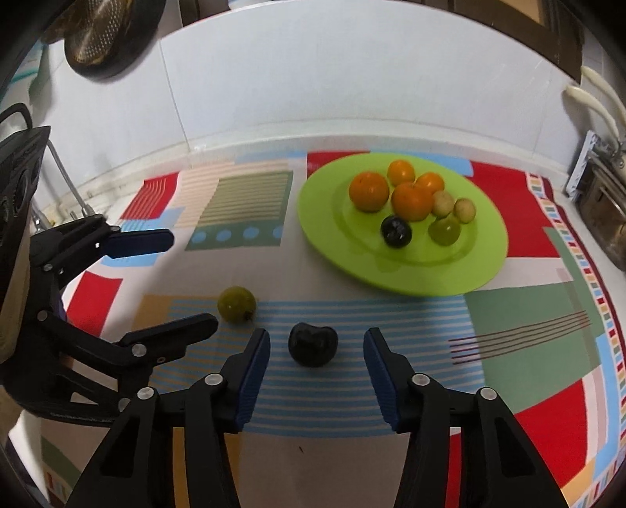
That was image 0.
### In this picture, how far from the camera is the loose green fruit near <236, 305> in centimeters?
15.7

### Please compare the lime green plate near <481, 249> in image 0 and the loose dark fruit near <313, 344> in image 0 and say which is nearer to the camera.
loose dark fruit

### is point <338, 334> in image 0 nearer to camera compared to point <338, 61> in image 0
yes

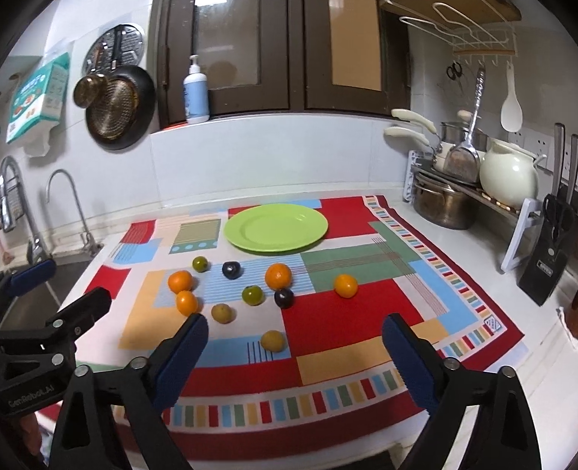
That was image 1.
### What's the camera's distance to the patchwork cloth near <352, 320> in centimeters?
27.6

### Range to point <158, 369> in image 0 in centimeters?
14.7

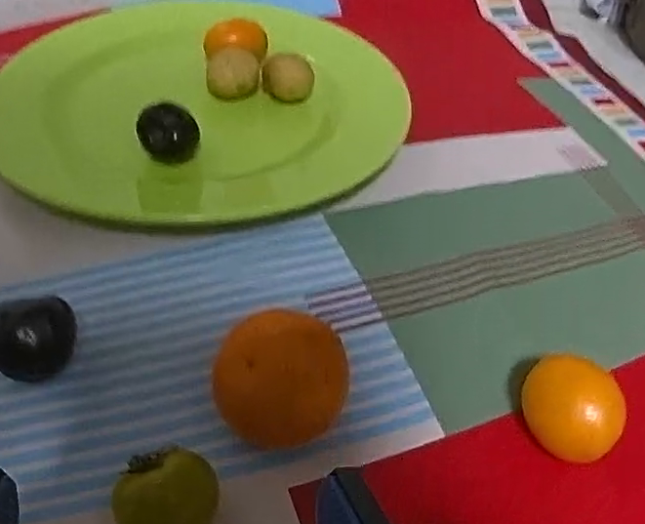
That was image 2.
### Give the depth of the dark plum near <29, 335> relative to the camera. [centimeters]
16.6

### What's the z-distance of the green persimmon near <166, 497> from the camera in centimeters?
13.8

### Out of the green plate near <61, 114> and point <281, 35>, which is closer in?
green plate near <61, 114>

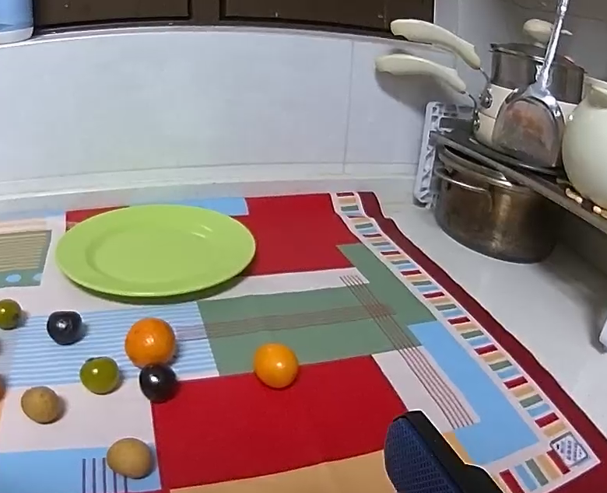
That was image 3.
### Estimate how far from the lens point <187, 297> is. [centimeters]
44.7

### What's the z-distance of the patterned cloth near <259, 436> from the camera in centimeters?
30.3

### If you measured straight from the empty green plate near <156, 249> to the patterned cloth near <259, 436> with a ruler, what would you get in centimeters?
28.3

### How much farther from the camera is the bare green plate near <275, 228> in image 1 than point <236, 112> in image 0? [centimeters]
23.1

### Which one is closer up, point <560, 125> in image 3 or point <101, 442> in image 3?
point <101, 442> in image 3

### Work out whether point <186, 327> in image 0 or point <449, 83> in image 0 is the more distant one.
point <449, 83> in image 0

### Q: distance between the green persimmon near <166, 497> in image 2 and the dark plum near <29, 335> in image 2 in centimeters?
6.9

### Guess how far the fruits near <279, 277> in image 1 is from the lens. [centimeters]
31.7

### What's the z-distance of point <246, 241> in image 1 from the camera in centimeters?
44.1

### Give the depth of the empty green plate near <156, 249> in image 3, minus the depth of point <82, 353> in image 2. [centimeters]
32.7

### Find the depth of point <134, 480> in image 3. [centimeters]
25.3

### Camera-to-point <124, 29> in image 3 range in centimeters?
54.1

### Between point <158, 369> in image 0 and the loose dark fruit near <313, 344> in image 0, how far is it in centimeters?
12.8

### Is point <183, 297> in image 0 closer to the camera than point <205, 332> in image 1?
no

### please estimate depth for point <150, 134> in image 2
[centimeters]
24.6

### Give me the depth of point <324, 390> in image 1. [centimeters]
19.4

